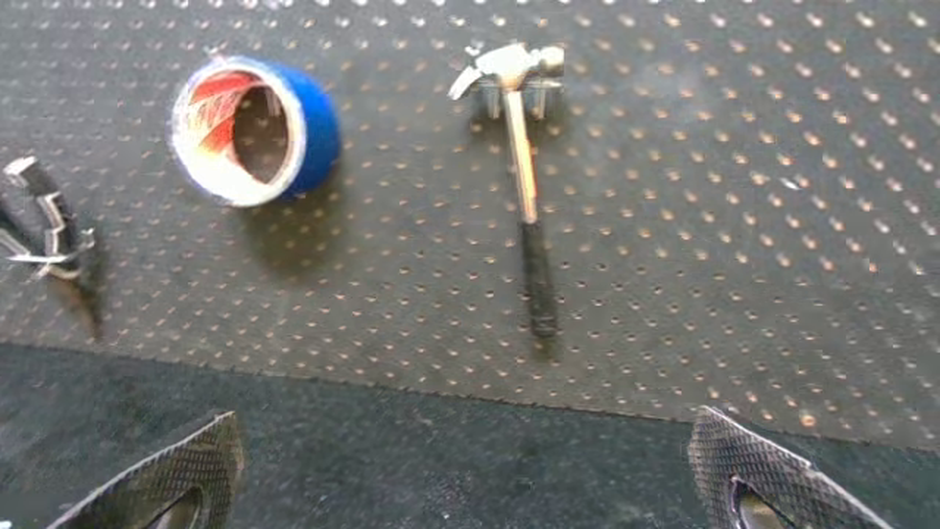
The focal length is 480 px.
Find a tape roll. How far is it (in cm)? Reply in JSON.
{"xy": [253, 119], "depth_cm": 33.7}
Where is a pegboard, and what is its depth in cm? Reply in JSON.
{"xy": [736, 137], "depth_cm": 28.7}
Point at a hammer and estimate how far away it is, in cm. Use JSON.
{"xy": [510, 65], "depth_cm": 28.6}
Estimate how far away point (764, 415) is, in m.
0.341
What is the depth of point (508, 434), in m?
0.347
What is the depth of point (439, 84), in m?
0.310
